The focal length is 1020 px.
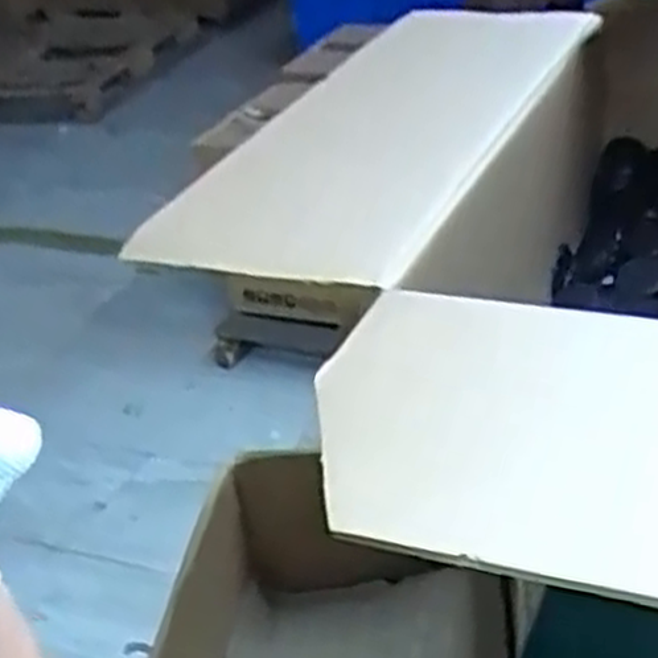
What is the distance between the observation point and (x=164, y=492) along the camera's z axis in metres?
2.13

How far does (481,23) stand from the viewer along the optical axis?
111.2 cm

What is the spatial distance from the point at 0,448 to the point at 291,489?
48.10 inches

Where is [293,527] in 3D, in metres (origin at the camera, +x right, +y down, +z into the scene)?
(-0.051, 0.289, 1.479)

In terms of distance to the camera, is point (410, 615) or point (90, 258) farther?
point (90, 258)

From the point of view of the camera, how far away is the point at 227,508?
1.51 meters

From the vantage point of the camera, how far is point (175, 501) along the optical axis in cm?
210.9

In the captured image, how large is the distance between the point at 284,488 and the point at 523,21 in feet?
2.35

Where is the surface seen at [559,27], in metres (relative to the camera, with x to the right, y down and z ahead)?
(0.234, -0.303, 1.054)

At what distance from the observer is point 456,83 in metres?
1.21

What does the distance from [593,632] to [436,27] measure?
0.73m

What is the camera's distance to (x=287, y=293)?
2.27m

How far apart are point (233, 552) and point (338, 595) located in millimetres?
169

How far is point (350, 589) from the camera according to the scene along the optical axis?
148.7 centimetres

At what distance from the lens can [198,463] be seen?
2.17m

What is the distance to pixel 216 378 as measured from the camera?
2.39m

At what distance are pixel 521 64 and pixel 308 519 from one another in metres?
0.70

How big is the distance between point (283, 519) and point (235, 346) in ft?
3.12

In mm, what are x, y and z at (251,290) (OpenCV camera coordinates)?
(-173, -85, 2361)
